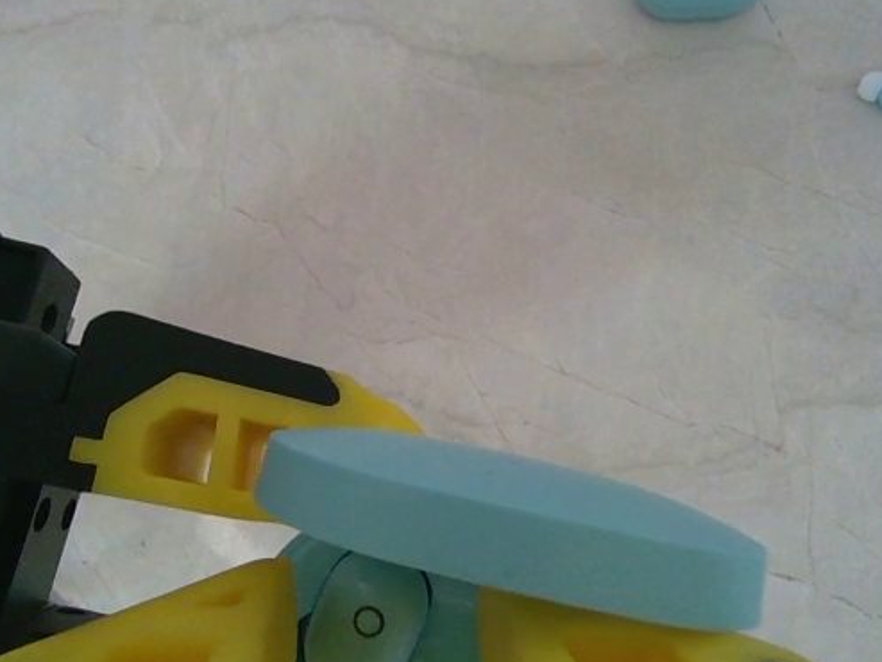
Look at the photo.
Q: the depth at the earbud @ [362, 623] (metres)?
A: 0.096 m
Q: Teleop check: in the wrist view, should I jog up or down to line up with the earbud @ [362, 623], and how far (metres)?
A: Down by 0.006 m
Q: Side offset from my fingertips to the earbud @ [362, 623] (metres)?
A: Left by 0.003 m
